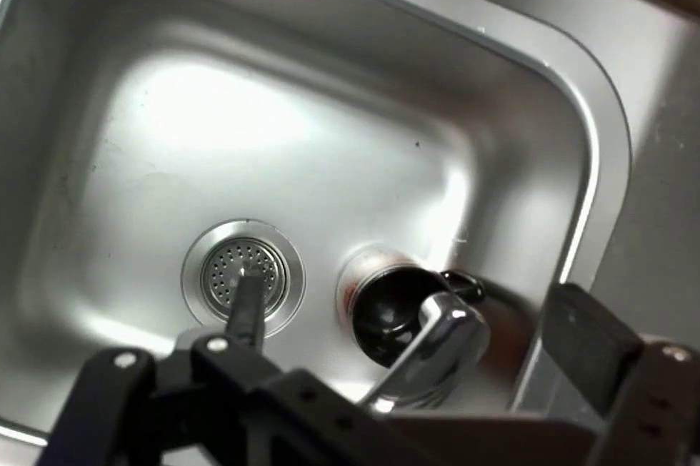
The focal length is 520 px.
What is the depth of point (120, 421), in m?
0.094
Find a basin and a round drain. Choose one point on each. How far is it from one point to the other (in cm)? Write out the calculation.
Basin: pixel (169, 132), depth ≈ 49.4 cm
Round drain: pixel (243, 246), depth ≈ 52.1 cm
Difference across the image ≈ 12.7 cm
Depth difference = 52.1 − 49.4 = 2.7 cm
Straight-line distance = √(difference across the image² + depth difference²) = √(12.7² + 2.7²) = 13.0 cm
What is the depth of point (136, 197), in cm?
49.7
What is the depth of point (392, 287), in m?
0.427
